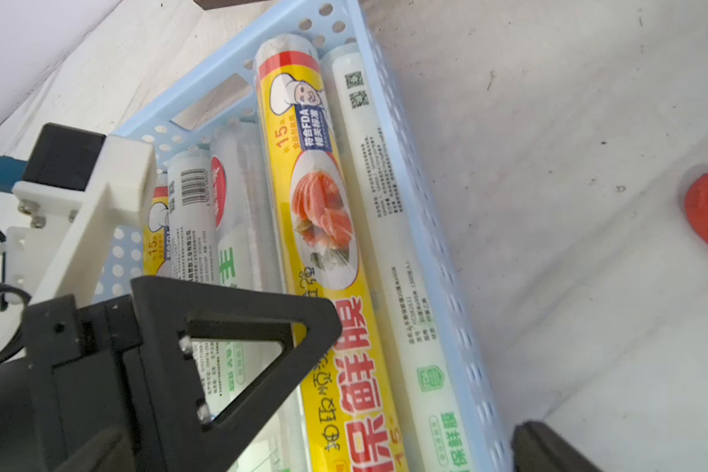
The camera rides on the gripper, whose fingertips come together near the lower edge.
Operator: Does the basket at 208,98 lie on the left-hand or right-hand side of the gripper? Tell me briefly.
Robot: The basket at 208,98 is positioned to the gripper's left.
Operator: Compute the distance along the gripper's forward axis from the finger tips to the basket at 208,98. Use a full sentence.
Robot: Only counting the approach direction, the basket at 208,98 is forward of the fingertip plane by 9.5 in.
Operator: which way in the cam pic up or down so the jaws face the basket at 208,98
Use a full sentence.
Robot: To be aimed dead at the basket at 208,98, I should move in my camera view up.
